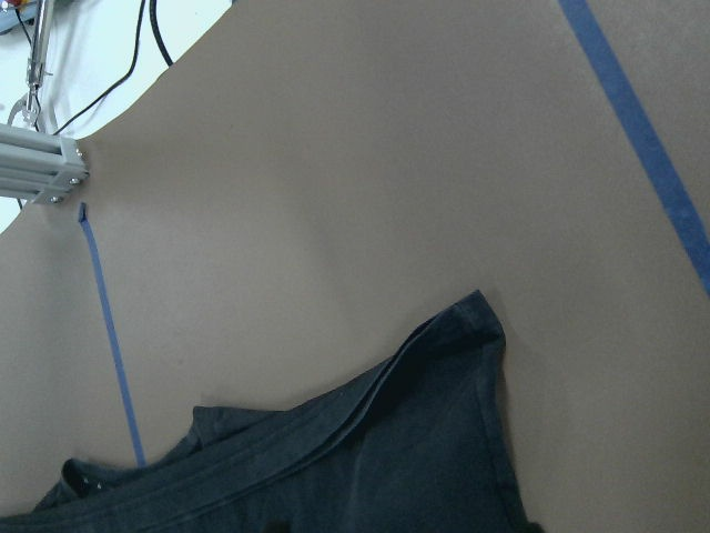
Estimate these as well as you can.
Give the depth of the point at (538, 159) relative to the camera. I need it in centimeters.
about 24.2 cm
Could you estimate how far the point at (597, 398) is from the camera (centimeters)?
about 22.5 cm
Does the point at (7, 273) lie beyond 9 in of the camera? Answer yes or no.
yes
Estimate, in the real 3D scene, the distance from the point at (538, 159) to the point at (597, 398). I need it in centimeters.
about 11.1 cm
